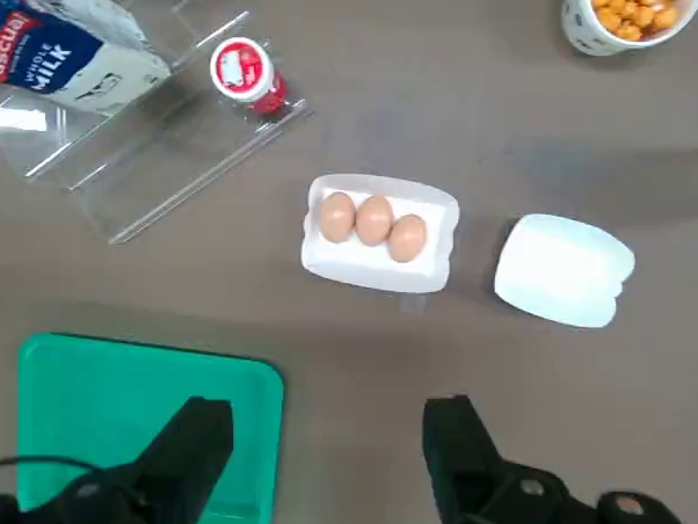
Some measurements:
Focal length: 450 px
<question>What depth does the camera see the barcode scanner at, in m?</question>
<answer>no barcode scanner in this image</answer>
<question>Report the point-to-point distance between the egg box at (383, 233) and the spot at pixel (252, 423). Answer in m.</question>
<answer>0.302</answer>
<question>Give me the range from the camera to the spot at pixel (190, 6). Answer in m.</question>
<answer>0.512</answer>
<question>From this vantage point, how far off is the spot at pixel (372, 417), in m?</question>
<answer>0.581</answer>
